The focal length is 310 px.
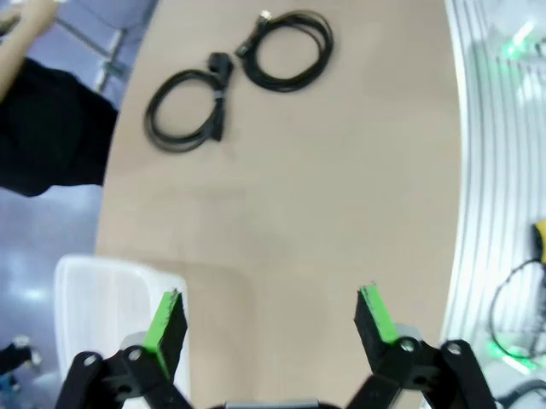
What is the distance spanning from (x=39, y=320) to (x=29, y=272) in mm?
381

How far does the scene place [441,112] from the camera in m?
0.393

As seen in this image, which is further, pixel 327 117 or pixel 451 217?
pixel 327 117

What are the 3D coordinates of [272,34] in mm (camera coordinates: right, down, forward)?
(1, -303, 475)

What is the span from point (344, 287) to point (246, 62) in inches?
15.00

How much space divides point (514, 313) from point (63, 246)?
2.239m

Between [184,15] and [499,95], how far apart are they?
0.683 metres

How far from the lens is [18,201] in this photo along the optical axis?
1928mm

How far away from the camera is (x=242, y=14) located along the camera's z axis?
0.496m

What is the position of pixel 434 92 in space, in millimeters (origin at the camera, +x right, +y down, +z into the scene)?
(246, -178, 398)

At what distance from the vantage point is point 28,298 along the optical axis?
1.809 m

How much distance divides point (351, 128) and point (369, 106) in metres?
0.045

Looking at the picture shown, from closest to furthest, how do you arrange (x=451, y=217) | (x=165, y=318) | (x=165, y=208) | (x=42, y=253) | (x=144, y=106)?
1. (x=165, y=318)
2. (x=451, y=217)
3. (x=165, y=208)
4. (x=144, y=106)
5. (x=42, y=253)

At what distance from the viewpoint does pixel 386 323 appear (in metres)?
0.108

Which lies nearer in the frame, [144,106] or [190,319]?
[190,319]

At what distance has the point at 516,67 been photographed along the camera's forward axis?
0.488 metres

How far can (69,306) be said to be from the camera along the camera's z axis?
1.346 ft

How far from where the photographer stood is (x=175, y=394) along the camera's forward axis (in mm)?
73

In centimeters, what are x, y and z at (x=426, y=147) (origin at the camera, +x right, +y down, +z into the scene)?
(21.9, -8.8, 39.5)

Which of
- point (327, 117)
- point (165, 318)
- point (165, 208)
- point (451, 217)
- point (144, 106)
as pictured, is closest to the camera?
point (165, 318)

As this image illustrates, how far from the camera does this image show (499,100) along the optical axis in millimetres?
497

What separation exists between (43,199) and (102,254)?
1.887 metres

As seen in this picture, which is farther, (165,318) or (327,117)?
(327,117)
